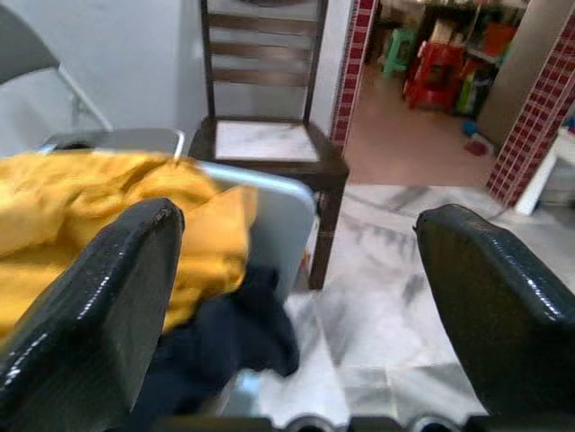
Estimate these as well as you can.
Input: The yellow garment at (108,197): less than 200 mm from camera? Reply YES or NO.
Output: NO
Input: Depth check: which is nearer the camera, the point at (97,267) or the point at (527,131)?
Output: The point at (97,267)
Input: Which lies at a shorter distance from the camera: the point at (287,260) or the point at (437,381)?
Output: The point at (287,260)
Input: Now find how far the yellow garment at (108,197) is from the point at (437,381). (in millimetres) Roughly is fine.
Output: 955 mm
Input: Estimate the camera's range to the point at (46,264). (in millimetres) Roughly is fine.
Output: 269 mm
